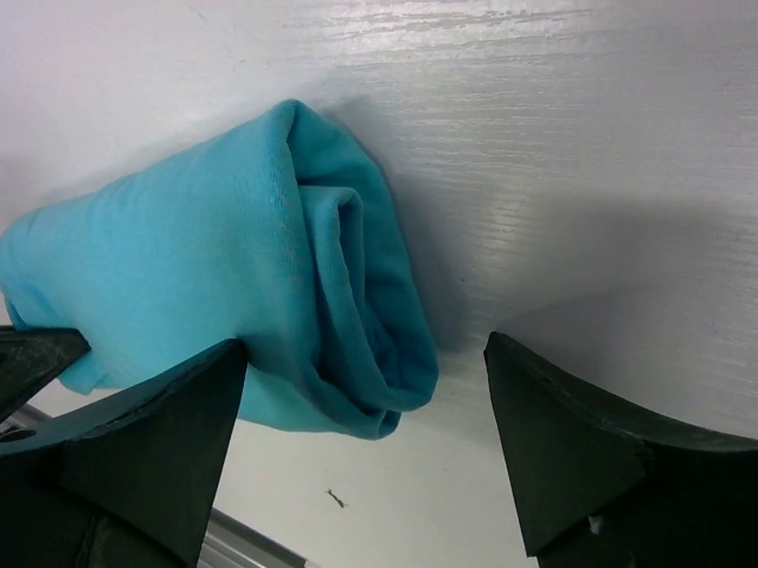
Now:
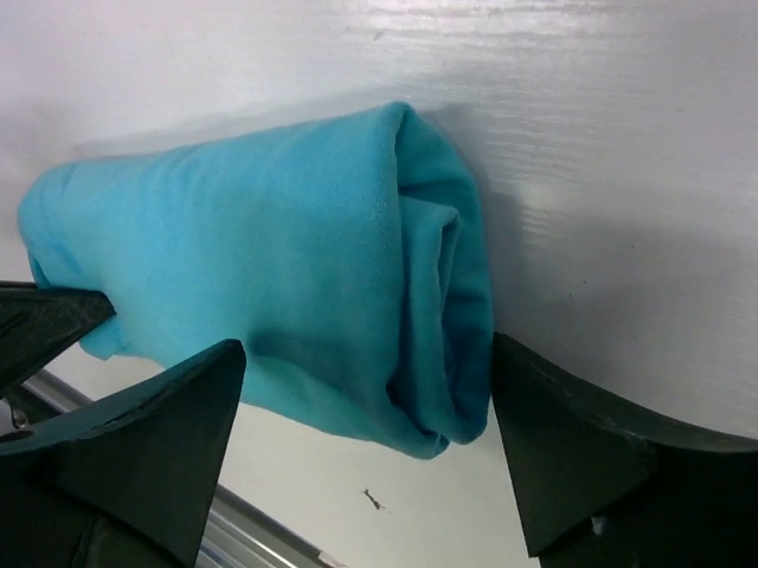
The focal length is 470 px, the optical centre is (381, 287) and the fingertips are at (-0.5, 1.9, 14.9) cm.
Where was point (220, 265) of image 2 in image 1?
[162, 277]
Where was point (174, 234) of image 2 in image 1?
[119, 254]
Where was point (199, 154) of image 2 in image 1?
[134, 177]
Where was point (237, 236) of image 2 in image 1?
[168, 244]
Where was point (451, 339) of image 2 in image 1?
[383, 320]
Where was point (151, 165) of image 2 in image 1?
[96, 195]
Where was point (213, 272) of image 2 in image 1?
[155, 284]
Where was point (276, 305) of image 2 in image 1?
[209, 304]
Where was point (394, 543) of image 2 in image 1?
[362, 541]
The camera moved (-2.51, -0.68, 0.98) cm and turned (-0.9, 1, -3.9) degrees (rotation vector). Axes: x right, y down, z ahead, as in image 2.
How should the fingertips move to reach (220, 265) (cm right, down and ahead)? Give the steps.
Same point in image 1: (162, 277)
Lens distortion: small
Without the rotation = (162, 277) rotated by (0.9, -1, 3.9) degrees = (153, 254)
Parallax in x = 153 - 220 = -67 px
Pixels from centre = 153 - 381 = -228 px
Depth = (focal length * move right - pixels from centre * move ahead) / parallax = (470 * (-2.51) - (-228) * 0.98) / (-67) = (-1179.7 - (-223.44)) / (-67) = -956.26 / (-67) = 14.3 cm
Right of the camera = (x - centre x) * depth / focal length = (220 - 381) * 14.3 / 470 = -4.9 cm
Down from the camera = (y - centre y) * depth / focal length = (265 - 287) * 14.3 / 470 = -0.7 cm
Offset = (right, down, depth) - fingertips = (-4.9, -0.7, 14.3) - (-0.5, 1.9, 14.9) = (-4.4, -2.6, -0.6) cm
Would the fingertips close on that exact spot? no
